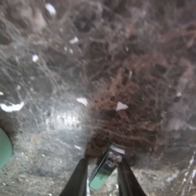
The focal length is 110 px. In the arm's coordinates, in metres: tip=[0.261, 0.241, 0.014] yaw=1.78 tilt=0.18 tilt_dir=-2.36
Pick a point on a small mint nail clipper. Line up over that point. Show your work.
Small mint nail clipper: pixel (106, 168)
Spot straight below the gripper: (102, 163)
Error right in the picture ≈ 0.003 m
Error up in the picture ≈ 0.001 m
Picture right, in the arm's axes = (cos(yaw), sin(yaw)) = (cos(1.78), sin(1.78)) = (-0.208, 0.978)
Picture up, in the arm's axes = (-sin(yaw), cos(yaw)) = (-0.978, -0.208)
Move = error right * picture right + error up * picture up = 0.003 * (-0.208, 0.978) + 0.001 * (-0.978, -0.208) = (-0.002, 0.003) m
New position = tip + move = (0.261, 0.241) + (-0.002, 0.003) = (0.259, 0.244) m
Distance to move = sqrt((-0.002)^2 + 0.003^2) = 0.004 m
Already lined up (within 0.02 m)? 0.004 < 0.02, so yes
